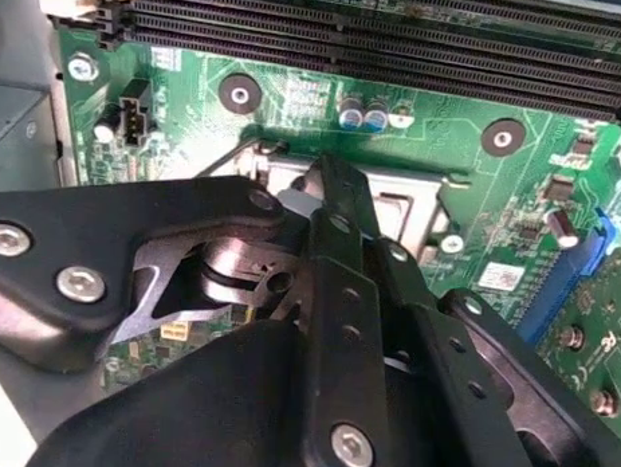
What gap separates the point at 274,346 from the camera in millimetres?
86

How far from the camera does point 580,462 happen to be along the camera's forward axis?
9.5 cm

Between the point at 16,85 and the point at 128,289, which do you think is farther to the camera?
the point at 16,85

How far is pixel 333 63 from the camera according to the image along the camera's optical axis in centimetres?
13.4

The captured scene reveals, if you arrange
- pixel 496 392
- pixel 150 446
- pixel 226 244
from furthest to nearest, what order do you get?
1. pixel 226 244
2. pixel 496 392
3. pixel 150 446

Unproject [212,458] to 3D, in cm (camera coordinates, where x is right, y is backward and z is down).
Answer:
(-1.2, -6.5, 2.7)

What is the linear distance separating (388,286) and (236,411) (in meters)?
0.05

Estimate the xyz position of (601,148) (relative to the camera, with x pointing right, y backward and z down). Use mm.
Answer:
(83, -152, -24)

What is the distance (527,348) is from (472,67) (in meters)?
0.07

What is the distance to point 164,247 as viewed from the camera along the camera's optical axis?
0.308 ft

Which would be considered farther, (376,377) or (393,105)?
(393,105)

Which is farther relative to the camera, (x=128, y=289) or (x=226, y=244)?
(x=226, y=244)

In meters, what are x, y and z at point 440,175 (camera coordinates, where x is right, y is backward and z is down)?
(0.039, -0.159, -0.017)

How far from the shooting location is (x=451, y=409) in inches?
3.22

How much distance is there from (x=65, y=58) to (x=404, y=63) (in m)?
0.09

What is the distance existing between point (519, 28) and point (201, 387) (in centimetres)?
11.3

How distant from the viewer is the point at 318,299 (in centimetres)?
9.0

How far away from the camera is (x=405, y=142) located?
0.505 feet

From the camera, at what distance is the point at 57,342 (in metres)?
0.07

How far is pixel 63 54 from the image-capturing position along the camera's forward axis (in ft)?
0.47

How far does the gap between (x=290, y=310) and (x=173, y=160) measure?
3.11 inches

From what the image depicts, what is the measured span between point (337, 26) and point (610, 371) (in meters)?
0.12

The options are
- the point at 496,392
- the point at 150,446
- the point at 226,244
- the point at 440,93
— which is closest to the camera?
the point at 150,446
